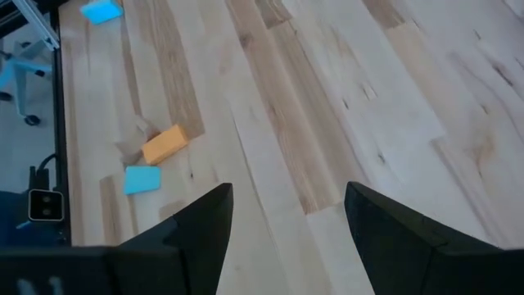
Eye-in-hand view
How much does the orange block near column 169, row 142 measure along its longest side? 2.6 inches
